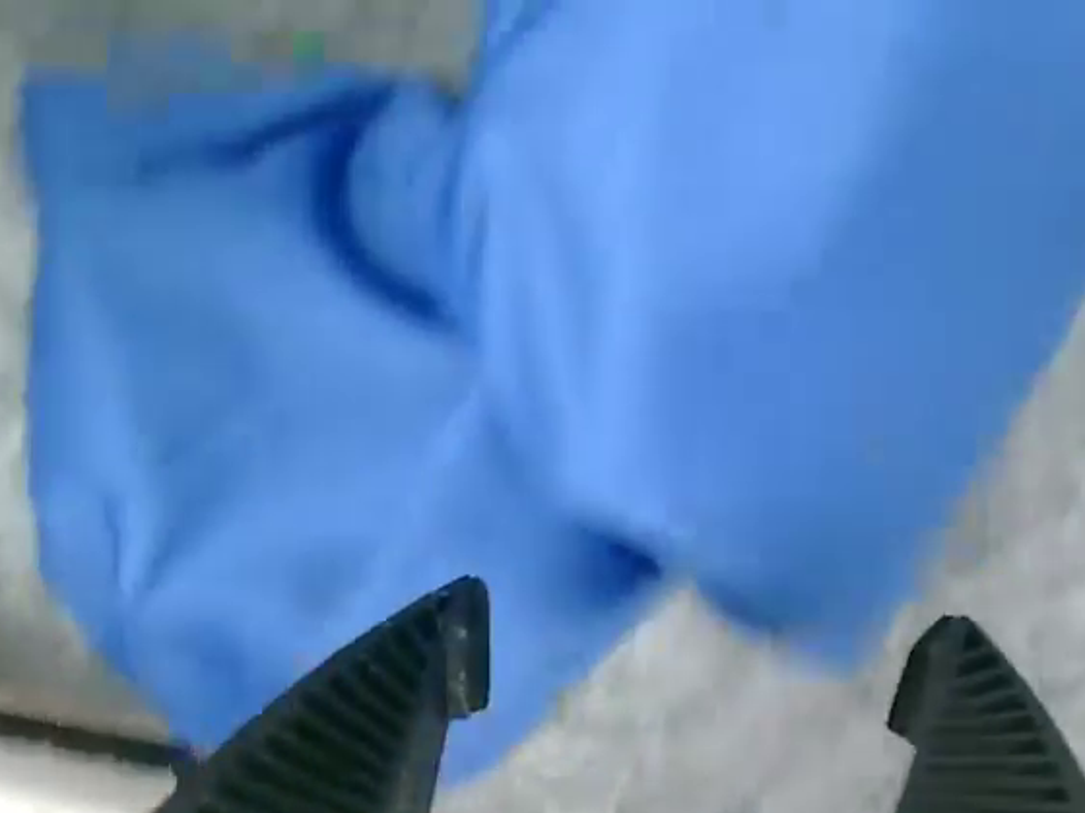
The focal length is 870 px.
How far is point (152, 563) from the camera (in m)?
0.205
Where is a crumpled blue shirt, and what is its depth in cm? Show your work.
Location: (505, 292)
Opposite edges: (30, 390), (1025, 390)
Size in pixels = 1025 - 30 = 995 px
Physical size ~ 20.9 cm
Depth = focal length * physical size / size in pixels = 870 * 20.9 / 995 = 18.3 cm
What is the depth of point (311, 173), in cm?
16.6
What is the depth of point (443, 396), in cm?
18.6
